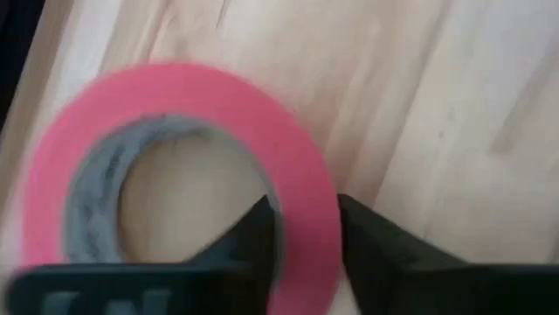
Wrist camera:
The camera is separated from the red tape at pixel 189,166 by 11.3 cm.
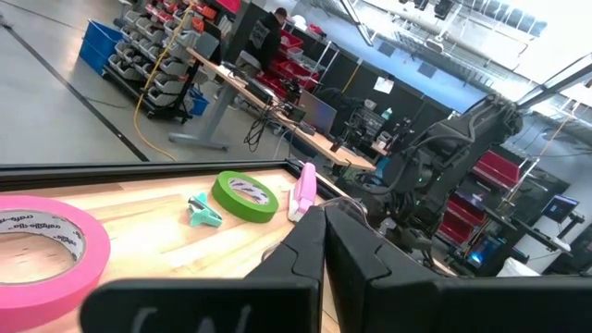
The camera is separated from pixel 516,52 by 366.8 cm.
